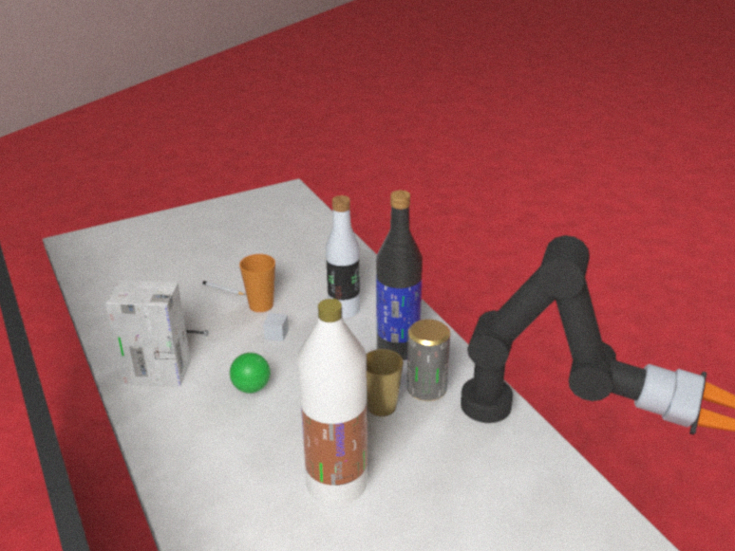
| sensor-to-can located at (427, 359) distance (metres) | 1.27 |
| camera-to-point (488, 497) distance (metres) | 1.16 |
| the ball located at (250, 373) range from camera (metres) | 1.30 |
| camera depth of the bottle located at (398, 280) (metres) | 1.32 |
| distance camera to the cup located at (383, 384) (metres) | 1.25 |
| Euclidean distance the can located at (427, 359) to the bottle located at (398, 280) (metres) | 0.14 |
